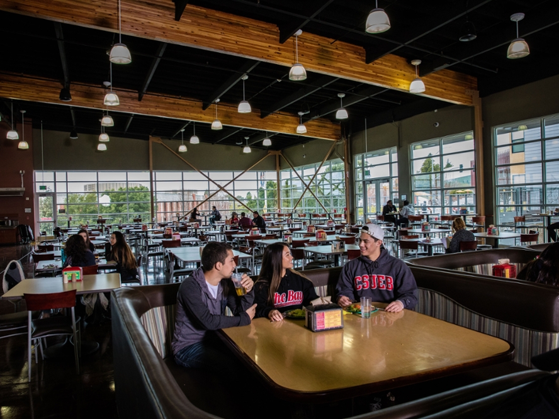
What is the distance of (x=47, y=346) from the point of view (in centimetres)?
393

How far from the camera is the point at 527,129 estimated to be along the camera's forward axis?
946cm

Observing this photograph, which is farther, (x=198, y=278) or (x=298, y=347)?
(x=198, y=278)

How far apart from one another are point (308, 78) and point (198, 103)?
3.58 m

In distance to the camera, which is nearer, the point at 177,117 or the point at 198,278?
the point at 198,278

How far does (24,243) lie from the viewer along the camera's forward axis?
47.1ft

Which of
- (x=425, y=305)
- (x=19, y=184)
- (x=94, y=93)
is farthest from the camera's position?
(x=19, y=184)

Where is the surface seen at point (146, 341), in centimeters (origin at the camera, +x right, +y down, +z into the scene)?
(-52, 52, 152)

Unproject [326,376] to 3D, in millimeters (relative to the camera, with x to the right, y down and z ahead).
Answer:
(177, 632, 1481)

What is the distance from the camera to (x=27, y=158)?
1474cm

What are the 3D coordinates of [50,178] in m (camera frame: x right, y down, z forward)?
(-9.57, -1.30, 16.24)

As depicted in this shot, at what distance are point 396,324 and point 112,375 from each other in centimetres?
243

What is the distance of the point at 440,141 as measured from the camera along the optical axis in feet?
38.1

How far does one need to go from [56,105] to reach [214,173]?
736 cm

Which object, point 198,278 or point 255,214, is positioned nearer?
point 198,278

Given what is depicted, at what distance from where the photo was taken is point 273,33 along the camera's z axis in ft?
23.4

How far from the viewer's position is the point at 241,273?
268cm

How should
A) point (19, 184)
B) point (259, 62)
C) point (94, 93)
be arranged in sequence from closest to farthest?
point (259, 62), point (94, 93), point (19, 184)

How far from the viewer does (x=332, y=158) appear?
1626 centimetres

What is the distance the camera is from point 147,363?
126 centimetres

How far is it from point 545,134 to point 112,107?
10992 mm

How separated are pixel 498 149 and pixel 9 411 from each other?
11.0m

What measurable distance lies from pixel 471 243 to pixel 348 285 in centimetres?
322
